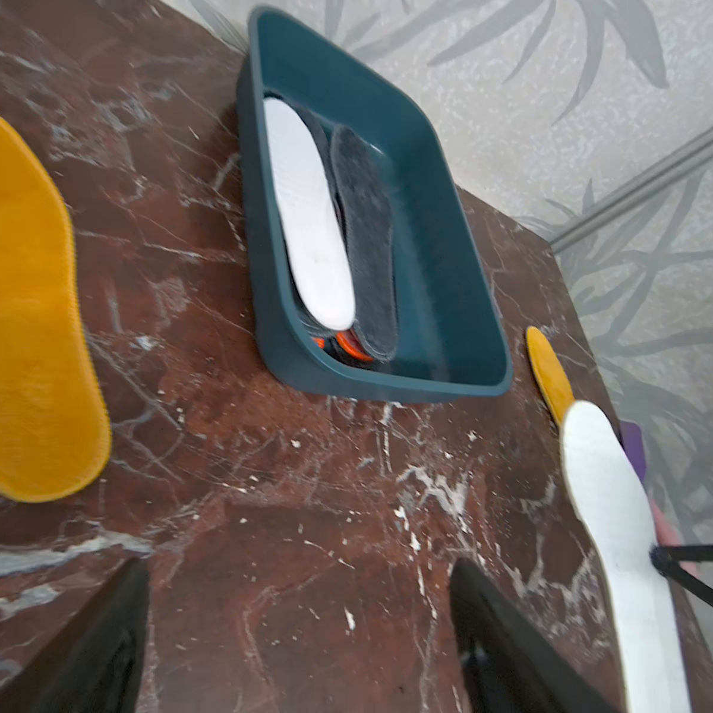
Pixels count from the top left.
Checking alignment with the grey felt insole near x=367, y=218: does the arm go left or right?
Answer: My answer: right.
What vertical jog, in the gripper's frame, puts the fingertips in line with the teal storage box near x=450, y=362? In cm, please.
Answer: The gripper should go 10.3 cm down.
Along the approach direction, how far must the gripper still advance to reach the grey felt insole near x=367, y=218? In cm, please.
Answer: The grey felt insole near x=367, y=218 is 33.2 cm ahead.
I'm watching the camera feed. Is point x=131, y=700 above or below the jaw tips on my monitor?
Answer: Point x=131, y=700 appears below the jaw tips in the shot.
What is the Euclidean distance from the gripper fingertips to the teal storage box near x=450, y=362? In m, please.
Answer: Looks like 0.348 m.
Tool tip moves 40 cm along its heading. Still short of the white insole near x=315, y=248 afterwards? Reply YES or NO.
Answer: NO
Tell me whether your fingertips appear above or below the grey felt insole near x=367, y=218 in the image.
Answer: In the image, the fingertips are below the grey felt insole near x=367, y=218.
